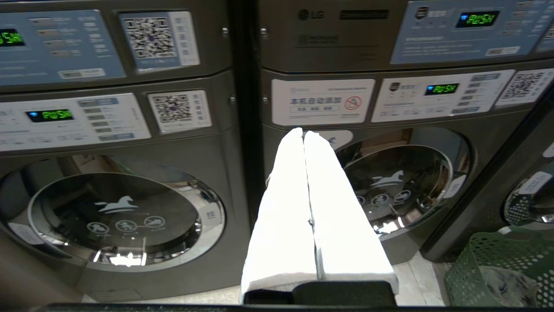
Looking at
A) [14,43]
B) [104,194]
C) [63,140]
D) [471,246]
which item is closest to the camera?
[14,43]

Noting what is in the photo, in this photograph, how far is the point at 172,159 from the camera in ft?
2.076

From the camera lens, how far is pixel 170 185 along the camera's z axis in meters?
0.699

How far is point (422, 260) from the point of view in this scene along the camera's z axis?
1.308 metres

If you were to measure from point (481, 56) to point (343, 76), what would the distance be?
264 millimetres

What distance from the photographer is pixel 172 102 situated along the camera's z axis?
1.734 feet

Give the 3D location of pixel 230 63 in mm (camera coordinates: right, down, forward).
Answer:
(-85, -173, 522)

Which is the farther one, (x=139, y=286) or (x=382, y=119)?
(x=139, y=286)

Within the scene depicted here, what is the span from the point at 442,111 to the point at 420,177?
10.87 inches

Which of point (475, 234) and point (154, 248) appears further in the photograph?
point (475, 234)

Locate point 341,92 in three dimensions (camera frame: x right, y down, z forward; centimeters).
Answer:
(12.5, -12.9, 55.1)

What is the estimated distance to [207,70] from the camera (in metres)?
0.499

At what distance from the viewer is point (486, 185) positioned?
2.981 feet

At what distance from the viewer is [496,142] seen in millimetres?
756

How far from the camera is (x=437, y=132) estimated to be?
0.680 meters

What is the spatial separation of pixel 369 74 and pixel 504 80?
1.003ft

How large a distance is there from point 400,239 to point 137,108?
99.9 centimetres

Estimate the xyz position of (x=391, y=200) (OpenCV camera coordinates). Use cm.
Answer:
(35.8, 13.3, 88.8)

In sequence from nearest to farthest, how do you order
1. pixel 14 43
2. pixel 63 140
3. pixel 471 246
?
pixel 14 43, pixel 63 140, pixel 471 246

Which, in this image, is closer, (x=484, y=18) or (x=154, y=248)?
(x=484, y=18)

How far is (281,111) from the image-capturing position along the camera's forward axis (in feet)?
1.894

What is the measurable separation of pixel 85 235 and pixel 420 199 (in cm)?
102.8

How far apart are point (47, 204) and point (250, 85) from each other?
0.594 metres
